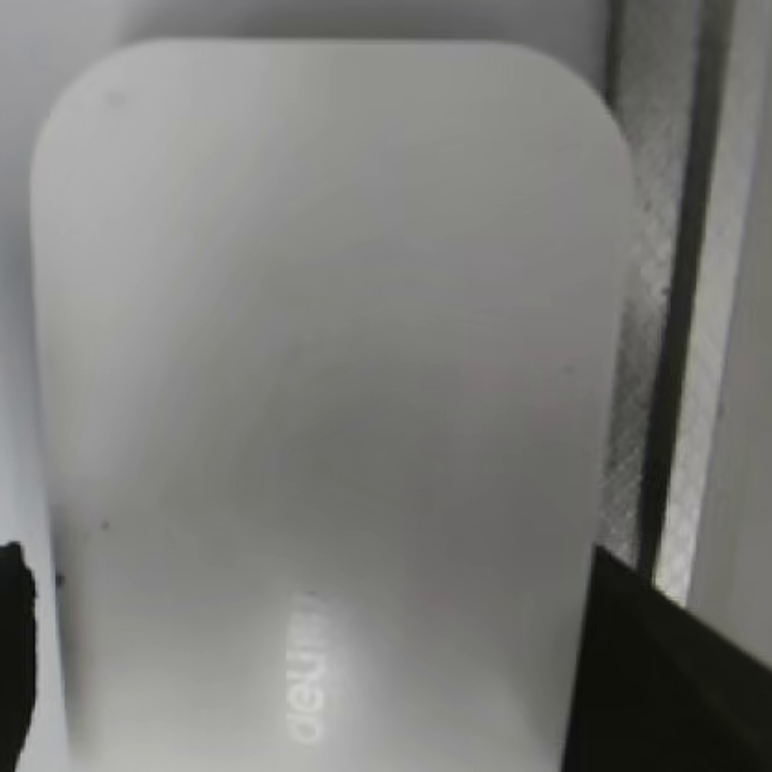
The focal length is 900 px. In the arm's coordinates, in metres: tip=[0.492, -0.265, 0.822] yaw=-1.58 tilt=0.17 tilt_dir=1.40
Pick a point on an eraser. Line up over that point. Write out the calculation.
Eraser: at (325, 460)
Where the gripper would land: (281, 599)
Error right in the image ~ 0.007 m
Error up in the image ~ 0.028 m
Image right, in the arm's axes = (cos(yaw), sin(yaw)) = (cos(-1.58), sin(-1.58)) = (-0.009, -1.000)
Image up, in the arm's axes = (-sin(yaw), cos(yaw)) = (1.000, -0.009)
Move = error right * image right + error up * image up = 0.007 * (-0.009, -1.000) + 0.028 * (1.000, -0.009) = (0.028, -0.007) m
Goal = tip + move = (0.492, -0.265) + (0.028, -0.007) = (0.520, -0.272) m
Distance to move = sqrt(0.028**2 + (-0.007)**2) = 0.029 m
Lined up before the move (within 0.02 m)? 0.029 >= 0.02, so no
